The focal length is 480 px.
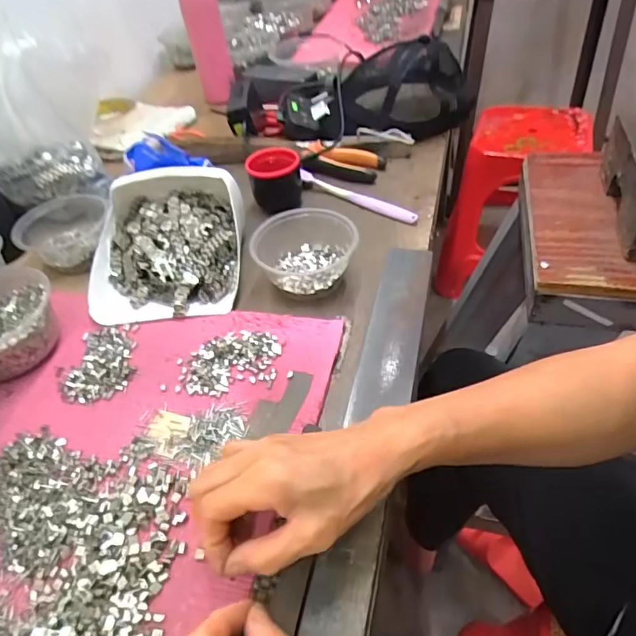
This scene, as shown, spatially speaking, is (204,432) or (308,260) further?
(308,260)

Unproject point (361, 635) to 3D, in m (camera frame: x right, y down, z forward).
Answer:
(0.026, 0.190, 0.290)

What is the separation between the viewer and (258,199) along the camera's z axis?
0.613 meters

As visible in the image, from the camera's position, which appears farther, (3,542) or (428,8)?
(428,8)

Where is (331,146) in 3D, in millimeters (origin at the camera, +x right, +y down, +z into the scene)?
(19, -240, 675)

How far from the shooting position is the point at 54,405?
41.6 centimetres

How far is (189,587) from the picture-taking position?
0.306 m

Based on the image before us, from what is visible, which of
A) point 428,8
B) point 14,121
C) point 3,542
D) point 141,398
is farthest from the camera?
point 428,8

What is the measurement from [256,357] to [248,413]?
55mm

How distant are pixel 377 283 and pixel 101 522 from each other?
1.047 ft

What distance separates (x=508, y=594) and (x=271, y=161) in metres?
0.874

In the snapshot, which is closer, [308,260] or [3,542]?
[3,542]

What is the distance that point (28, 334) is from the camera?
423 millimetres

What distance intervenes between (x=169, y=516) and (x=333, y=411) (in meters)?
0.147

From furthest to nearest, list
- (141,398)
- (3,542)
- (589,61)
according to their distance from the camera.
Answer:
(589,61), (141,398), (3,542)

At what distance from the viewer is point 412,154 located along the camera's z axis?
26.38 inches

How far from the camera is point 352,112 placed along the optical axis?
678 mm

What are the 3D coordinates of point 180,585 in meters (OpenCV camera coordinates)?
(-0.087, 0.170, 0.308)

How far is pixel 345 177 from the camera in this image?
64.1 centimetres

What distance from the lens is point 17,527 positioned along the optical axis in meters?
0.337

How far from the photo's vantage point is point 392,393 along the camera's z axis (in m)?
0.402

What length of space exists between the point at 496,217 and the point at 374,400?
4.866ft

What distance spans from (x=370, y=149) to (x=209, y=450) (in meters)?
0.472
